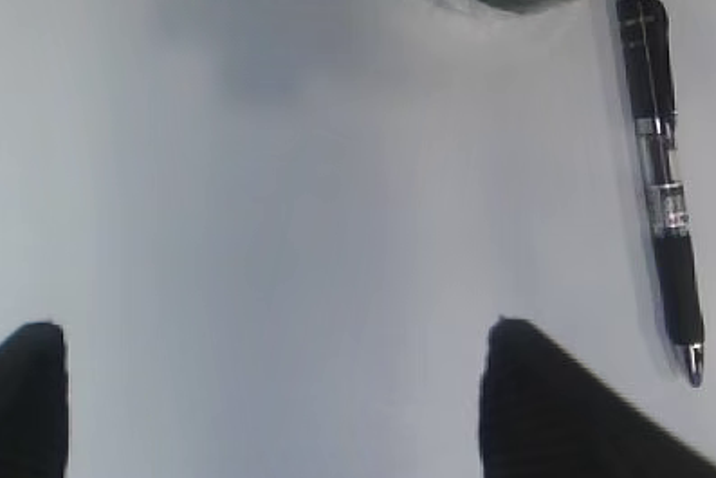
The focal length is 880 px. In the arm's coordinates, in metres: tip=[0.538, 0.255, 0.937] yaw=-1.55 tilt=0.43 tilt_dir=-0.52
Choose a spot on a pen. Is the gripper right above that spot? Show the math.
Pen: pixel (642, 17)
Where the gripper would land: (152, 249)
Offset right in the picture ≈ 0.168 m
Offset up in the picture ≈ 0.078 m
Picture right, in the arm's axes = (cos(yaw), sin(yaw)) = (cos(-1.55), sin(-1.55)) = (0.021, -1.000)
Picture up, in the arm's axes = (-sin(yaw), cos(yaw)) = (1.000, 0.021)
Move = offset right * picture right + offset up * picture up = 0.168 * (0.021, -1.000) + 0.078 * (1.000, 0.021) = (0.082, -0.166) m
Target = tip + move = (0.538, 0.255) + (0.082, -0.166) = (0.620, 0.089) m
Distance to move = sqrt(0.082^2 + (-0.166)^2) = 0.185 m
Lined up (within 0.02 m)? 0.185 >= 0.02, so no
